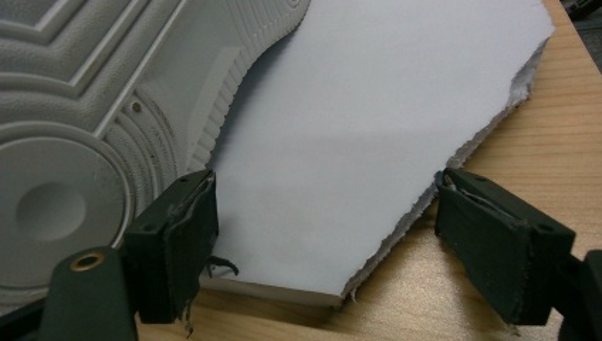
Question: Where in the image do you see a sneaker sole, and how far from the camera (in inches)?
Answer: (x=78, y=107), 2.8 inches

Question: Tell me if the spot at pixel (x=310, y=80) is beyond 10 inches from the camera. Write 1 for yes and 0 for no.
Answer: 0

Question: How far from the camera would you say the spot at pixel (x=543, y=130) is?
Answer: 4.5 inches

Question: Find a wooden table. Give the pixel, then the depth in inches.
Answer: (x=540, y=142), 4.4 inches

